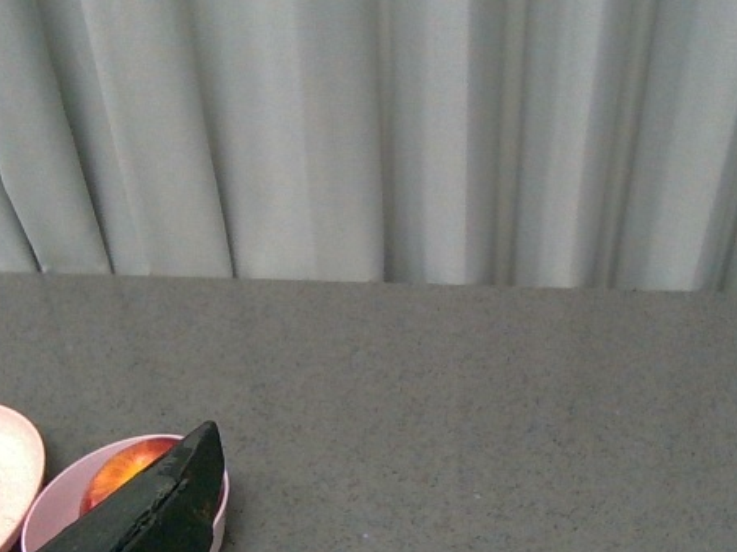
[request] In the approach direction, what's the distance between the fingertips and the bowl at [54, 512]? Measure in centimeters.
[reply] 20.6 cm
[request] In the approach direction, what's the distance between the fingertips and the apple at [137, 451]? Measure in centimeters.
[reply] 23.2 cm
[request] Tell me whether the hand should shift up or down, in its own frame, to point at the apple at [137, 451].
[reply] down
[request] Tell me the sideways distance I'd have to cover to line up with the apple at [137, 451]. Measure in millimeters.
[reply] 192 mm to the left
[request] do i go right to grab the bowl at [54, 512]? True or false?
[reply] false
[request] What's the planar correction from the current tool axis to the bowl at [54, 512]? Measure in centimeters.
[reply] 24.2 cm to the left, 25.5 cm down
